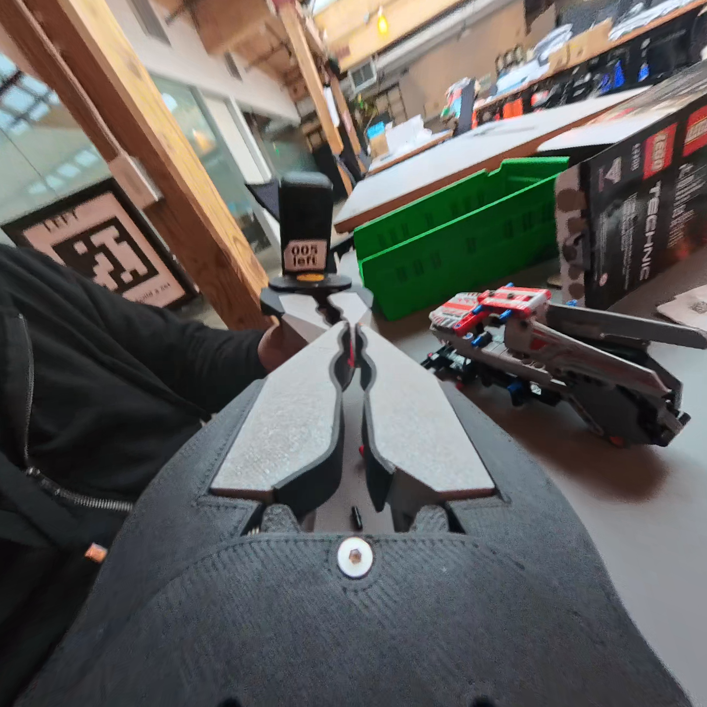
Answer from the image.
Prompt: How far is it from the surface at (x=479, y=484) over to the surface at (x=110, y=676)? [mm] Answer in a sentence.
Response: The surface at (x=479, y=484) and the surface at (x=110, y=676) sit about 66 mm from each other.

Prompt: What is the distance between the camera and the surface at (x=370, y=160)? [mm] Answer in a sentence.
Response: The surface at (x=370, y=160) is at a depth of 4869 mm.

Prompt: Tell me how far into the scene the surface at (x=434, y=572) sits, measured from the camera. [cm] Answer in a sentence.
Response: In camera coordinates, the surface at (x=434, y=572) has a depth of 4.8 cm.

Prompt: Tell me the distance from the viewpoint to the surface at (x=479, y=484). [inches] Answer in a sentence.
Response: The distance between the lens and the surface at (x=479, y=484) is 2.6 in.

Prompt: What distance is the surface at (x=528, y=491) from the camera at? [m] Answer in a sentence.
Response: The z-distance from the camera to the surface at (x=528, y=491) is 0.064 m.

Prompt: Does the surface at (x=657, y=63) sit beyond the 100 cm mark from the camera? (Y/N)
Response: Y

